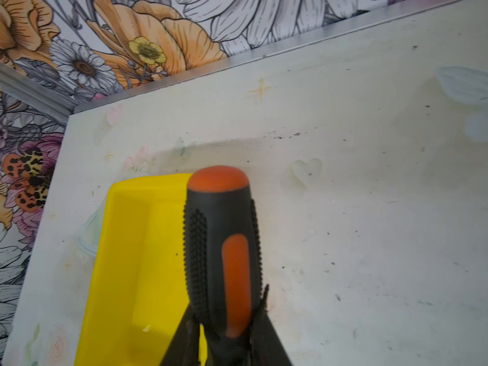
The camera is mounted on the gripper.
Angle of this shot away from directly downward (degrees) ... 26
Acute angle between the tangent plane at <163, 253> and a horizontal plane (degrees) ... 1
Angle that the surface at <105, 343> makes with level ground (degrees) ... 88
